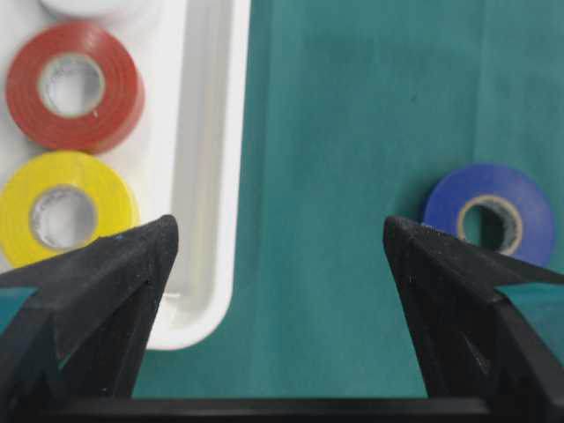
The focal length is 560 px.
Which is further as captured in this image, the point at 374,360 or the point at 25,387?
the point at 374,360

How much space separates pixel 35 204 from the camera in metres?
0.306

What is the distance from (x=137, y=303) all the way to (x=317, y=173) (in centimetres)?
20.9

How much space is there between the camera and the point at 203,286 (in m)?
0.299

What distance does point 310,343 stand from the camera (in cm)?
32.3

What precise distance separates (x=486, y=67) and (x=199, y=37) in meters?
0.177

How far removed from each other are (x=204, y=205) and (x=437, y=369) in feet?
0.703

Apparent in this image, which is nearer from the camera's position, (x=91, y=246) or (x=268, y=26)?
(x=91, y=246)

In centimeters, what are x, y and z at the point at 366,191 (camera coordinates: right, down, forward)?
(5.5, -1.0, 33.4)

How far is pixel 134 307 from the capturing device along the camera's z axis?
139 millimetres

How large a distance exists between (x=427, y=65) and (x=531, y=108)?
69 millimetres

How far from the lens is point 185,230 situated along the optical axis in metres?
0.328

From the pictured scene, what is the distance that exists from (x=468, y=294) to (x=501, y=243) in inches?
9.64

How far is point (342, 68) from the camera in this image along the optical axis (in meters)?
0.342

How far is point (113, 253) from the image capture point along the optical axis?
12.3 cm

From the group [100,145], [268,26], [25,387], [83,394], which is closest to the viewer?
[25,387]

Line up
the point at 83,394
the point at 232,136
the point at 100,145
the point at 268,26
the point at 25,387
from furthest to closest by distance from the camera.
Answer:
1. the point at 268,26
2. the point at 100,145
3. the point at 232,136
4. the point at 83,394
5. the point at 25,387

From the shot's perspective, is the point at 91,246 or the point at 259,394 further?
the point at 259,394

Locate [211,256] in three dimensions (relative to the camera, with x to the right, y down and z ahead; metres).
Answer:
(-0.032, 0.025, 0.292)

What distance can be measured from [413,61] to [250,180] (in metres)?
0.124

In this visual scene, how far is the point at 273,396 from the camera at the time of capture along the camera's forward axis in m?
0.319

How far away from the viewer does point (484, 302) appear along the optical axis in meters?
0.101

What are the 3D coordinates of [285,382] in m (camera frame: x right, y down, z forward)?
(0.007, 0.099, 0.320)
